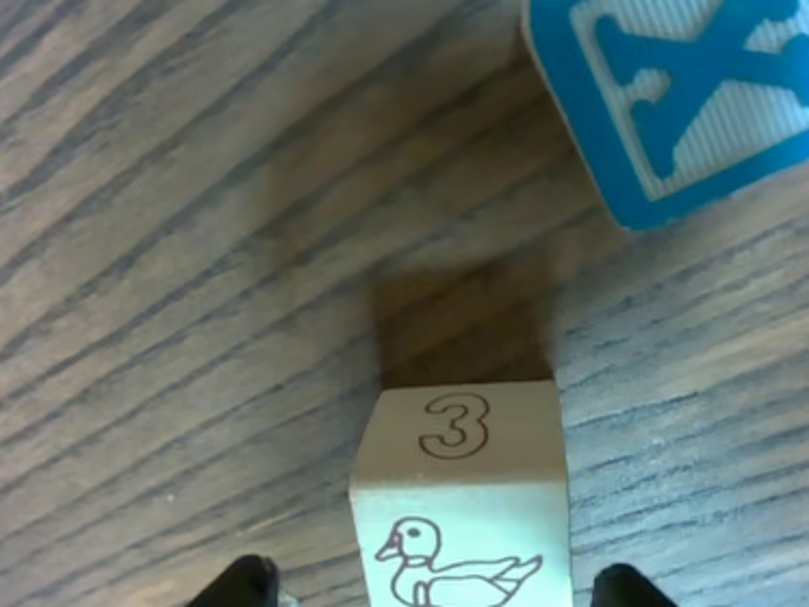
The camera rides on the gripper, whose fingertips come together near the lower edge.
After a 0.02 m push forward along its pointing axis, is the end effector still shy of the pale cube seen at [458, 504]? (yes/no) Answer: No.
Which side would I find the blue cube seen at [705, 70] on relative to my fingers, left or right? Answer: right
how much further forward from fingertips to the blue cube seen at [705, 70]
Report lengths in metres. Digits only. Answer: 0.006
